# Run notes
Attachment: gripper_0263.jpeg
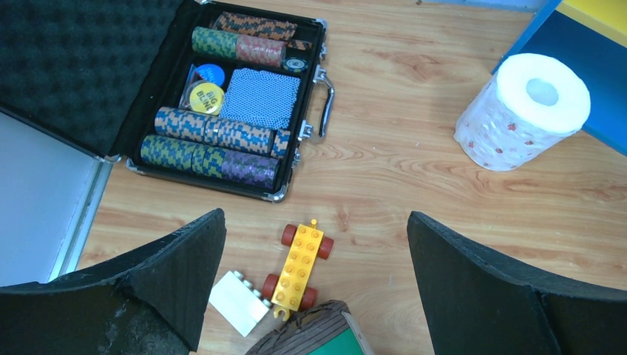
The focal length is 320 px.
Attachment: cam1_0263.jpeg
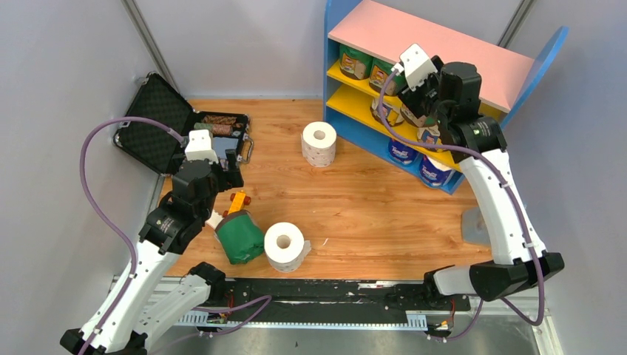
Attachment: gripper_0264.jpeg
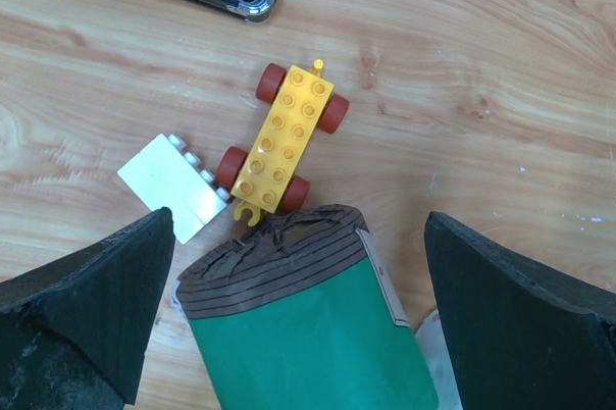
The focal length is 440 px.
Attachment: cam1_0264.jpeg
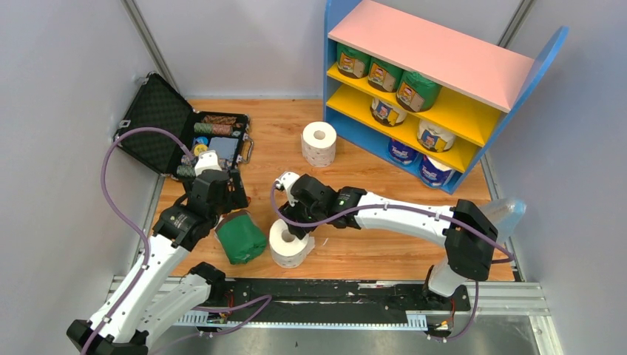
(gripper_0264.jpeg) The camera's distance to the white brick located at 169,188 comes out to 28.4 cm.
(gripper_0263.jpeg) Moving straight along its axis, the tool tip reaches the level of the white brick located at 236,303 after 3.5 cm.
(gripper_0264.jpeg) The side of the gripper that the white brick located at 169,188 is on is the left.
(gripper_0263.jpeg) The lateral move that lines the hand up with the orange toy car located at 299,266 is 2.2 cm left.
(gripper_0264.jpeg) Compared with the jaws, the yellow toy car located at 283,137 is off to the left.
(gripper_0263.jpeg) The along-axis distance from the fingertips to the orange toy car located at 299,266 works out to 7.6 cm.
